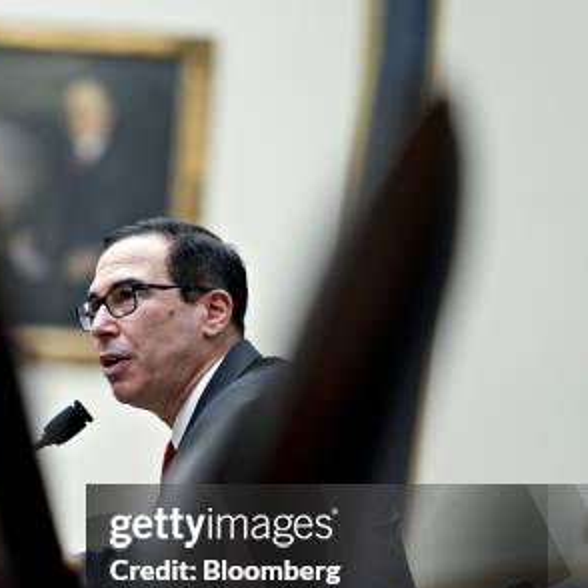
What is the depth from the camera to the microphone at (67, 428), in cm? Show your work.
Opposite edges: (35, 449), (87, 408)
Real size across the view ~ 7.2 cm
Size in the image = sqrt((87 - 35)**2 + (449 - 408)**2) = 66 px
Focal length ~ 4500 px
Depth = focal length * real size / size in the image = 4500 * 7.2 / 66 = 490.9 cm
